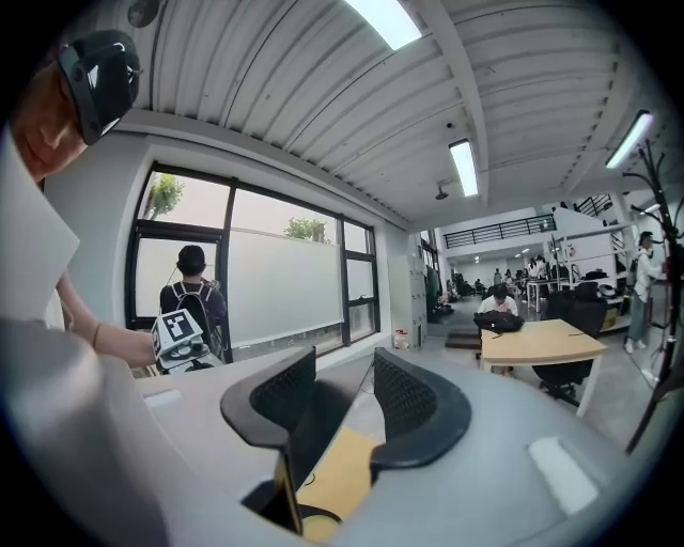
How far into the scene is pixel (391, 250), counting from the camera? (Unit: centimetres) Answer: 327.4
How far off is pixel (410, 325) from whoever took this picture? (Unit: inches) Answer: 102.9
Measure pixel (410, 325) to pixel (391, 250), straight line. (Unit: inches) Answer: 60.4
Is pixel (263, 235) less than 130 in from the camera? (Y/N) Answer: Y
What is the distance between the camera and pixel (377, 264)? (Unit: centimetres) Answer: 321.9
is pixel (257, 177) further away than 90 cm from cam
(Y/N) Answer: Y
